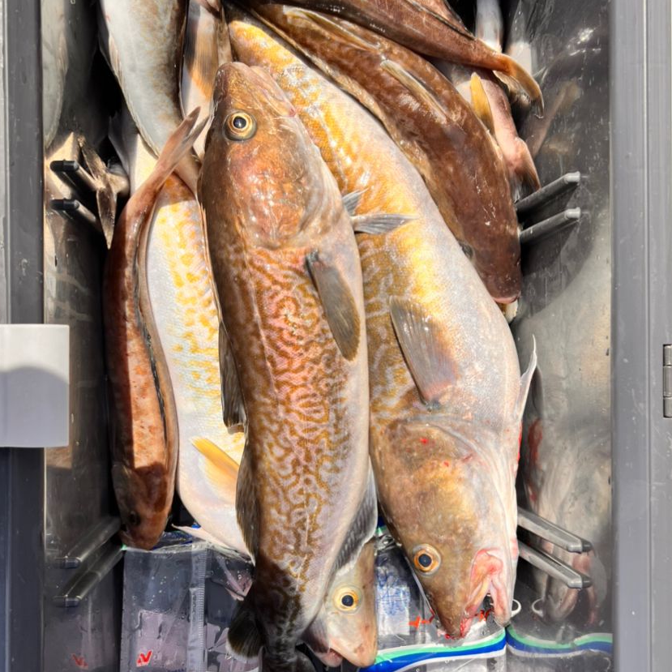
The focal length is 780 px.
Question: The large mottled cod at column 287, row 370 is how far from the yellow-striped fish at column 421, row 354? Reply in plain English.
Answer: Just about 0.093 m.

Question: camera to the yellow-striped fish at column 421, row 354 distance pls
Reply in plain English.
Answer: 0.519 m.

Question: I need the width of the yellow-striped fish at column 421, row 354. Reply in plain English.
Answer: 0.099 m, roughly.

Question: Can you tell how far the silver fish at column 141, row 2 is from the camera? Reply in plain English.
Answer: The silver fish at column 141, row 2 sits about 0.512 m away.

